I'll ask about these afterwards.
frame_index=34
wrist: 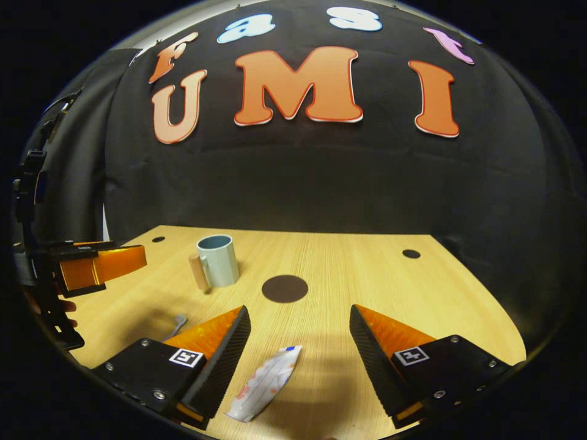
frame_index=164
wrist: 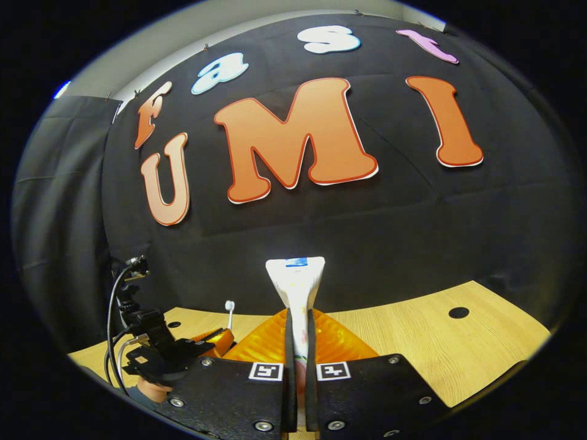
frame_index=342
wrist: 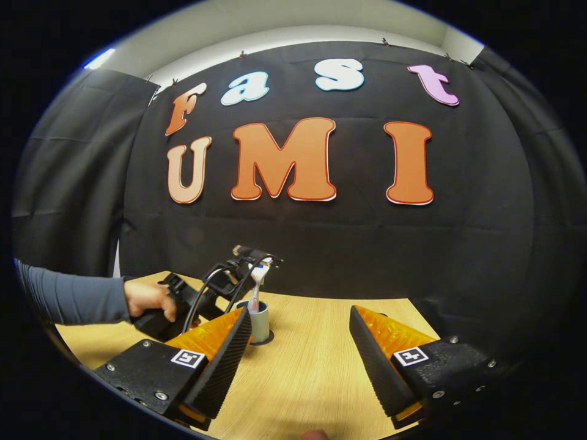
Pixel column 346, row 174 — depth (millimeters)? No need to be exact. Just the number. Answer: 545
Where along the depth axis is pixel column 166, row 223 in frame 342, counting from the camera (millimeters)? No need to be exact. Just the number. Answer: 768
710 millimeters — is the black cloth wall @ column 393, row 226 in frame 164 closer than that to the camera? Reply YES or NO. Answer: YES
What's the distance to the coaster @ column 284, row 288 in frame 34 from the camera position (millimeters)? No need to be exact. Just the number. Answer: 332
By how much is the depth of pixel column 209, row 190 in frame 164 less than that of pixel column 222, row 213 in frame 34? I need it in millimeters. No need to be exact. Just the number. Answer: 152
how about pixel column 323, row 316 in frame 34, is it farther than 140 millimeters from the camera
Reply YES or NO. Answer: YES
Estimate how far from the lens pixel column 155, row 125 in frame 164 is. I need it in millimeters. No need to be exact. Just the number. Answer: 524
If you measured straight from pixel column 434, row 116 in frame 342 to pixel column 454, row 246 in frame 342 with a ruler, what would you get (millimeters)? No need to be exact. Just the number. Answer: 510
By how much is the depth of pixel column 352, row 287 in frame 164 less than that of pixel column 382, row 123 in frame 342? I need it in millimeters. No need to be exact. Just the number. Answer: 80
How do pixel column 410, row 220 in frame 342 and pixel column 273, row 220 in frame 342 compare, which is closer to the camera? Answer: pixel column 410, row 220 in frame 342
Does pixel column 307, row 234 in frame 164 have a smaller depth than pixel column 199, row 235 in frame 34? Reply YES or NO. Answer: YES
